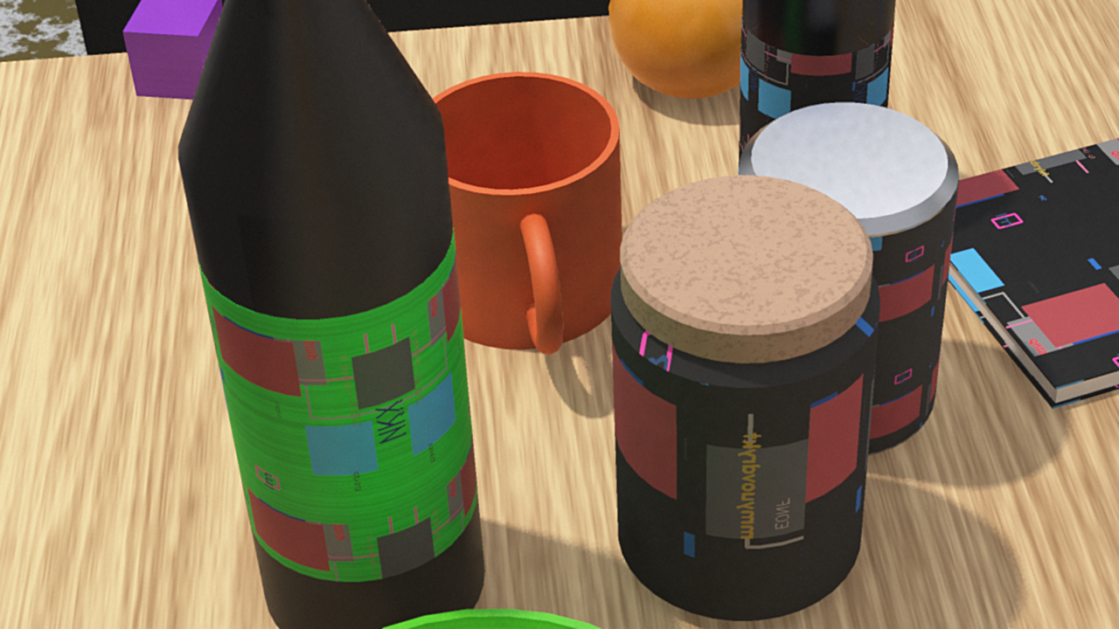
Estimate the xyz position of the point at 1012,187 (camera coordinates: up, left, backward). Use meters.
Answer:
(0.052, -0.185, -0.845)

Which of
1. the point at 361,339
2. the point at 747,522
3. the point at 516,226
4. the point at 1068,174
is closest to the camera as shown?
the point at 361,339

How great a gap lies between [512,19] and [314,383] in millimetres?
757

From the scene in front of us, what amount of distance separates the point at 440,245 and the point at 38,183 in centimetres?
35.3

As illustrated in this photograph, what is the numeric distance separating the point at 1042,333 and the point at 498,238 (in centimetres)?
20.8

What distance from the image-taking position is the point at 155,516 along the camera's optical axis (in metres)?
0.737

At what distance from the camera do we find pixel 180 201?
34.57 inches

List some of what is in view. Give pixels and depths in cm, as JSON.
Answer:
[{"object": "cube", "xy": [170, 45], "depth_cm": 91.8}]

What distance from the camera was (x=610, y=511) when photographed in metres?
0.730

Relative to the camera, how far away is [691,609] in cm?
68.4

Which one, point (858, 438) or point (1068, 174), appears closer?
point (858, 438)

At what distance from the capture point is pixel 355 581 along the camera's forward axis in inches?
25.82

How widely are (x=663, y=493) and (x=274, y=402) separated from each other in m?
0.130

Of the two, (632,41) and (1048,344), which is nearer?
(1048,344)

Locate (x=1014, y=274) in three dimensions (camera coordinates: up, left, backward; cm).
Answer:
(1.5, -17.7, -80.3)

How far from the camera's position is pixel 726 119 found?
90.8cm

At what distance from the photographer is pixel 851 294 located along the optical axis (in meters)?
0.614

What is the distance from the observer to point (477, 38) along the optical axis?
96.5 cm
